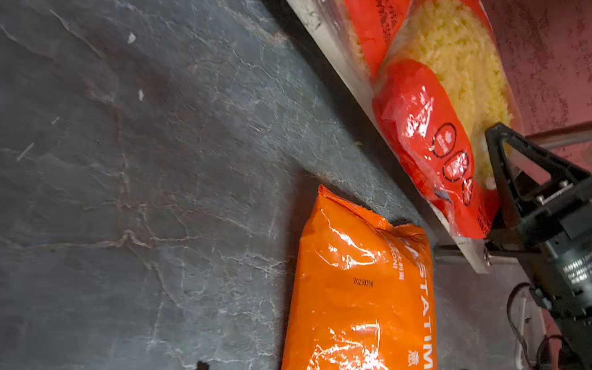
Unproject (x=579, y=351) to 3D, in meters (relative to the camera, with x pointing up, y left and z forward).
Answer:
(-0.125, -0.228, 0.207)

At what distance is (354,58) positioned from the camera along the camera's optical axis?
200mm

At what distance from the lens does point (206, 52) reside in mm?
218

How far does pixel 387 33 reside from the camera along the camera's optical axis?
0.623 ft

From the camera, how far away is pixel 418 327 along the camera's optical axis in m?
0.23

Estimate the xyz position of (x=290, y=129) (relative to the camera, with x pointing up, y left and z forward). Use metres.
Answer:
(0.040, 0.003, 0.254)

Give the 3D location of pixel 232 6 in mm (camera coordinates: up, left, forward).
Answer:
(117, 42, 238)

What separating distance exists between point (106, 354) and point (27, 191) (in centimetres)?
7.7

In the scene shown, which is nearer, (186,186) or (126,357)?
(126,357)

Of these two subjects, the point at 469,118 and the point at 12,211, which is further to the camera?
the point at 469,118

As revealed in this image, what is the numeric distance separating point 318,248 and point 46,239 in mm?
142

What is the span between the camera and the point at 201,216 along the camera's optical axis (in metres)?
0.20

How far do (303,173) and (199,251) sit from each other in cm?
10.2

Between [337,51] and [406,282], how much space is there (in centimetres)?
16.7

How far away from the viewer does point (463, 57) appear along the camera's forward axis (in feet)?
0.72

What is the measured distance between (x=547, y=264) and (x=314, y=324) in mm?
182

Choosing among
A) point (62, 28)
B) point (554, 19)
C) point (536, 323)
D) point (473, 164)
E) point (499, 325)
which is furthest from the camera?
point (536, 323)

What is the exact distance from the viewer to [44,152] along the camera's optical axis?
0.16 m

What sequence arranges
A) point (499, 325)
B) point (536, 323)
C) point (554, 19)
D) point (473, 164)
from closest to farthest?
point (473, 164)
point (554, 19)
point (499, 325)
point (536, 323)

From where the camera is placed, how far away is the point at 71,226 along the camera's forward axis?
0.513 feet

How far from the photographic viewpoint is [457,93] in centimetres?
21.4

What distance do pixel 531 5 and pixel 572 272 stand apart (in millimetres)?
403
